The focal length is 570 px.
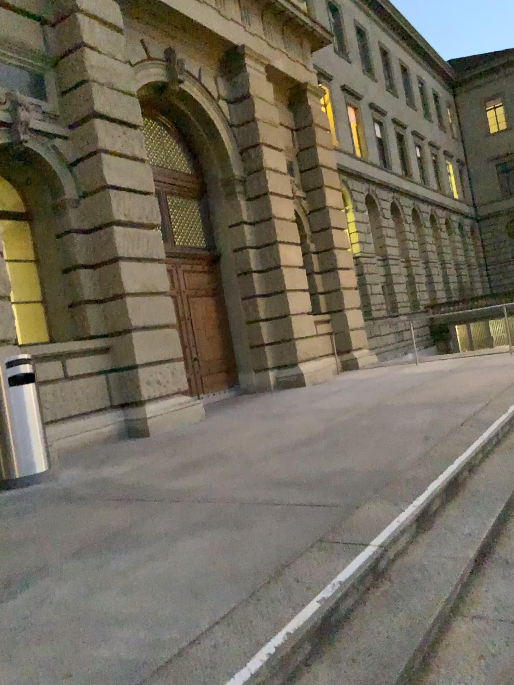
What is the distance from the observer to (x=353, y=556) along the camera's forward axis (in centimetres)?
254

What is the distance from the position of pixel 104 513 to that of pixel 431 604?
2.41 meters

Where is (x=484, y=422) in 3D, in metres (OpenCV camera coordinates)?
(1.91, 0.73, 4.75)

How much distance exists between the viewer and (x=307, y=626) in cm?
205

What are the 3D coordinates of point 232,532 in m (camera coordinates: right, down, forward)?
(-0.13, 1.09, 3.13)

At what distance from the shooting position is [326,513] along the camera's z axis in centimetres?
319

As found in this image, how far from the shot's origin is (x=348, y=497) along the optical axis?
3.41 meters

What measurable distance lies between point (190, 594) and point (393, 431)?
2.90 metres

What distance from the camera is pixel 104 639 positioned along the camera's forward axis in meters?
2.14

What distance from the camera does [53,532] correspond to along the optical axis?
12.0 feet

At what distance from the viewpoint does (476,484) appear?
3697 mm

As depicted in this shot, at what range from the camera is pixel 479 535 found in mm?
2941

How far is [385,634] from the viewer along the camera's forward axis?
2133 millimetres

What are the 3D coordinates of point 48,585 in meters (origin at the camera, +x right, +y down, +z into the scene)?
(-1.00, 1.21, 2.74)
